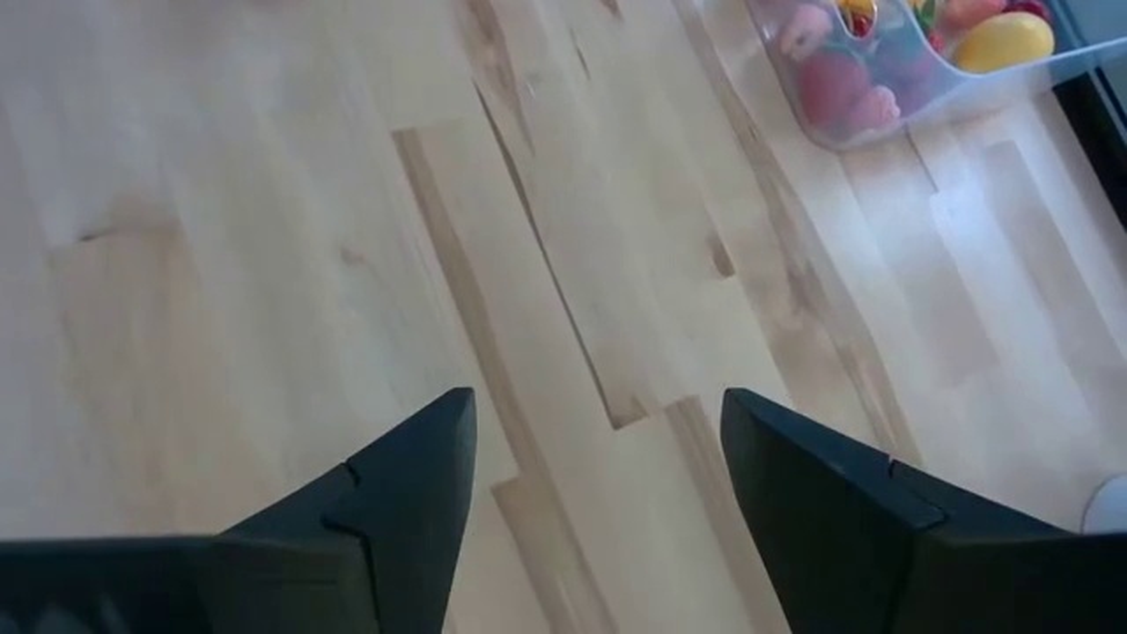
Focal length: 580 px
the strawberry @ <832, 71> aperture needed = 36 mm
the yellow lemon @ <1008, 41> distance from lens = 302 mm
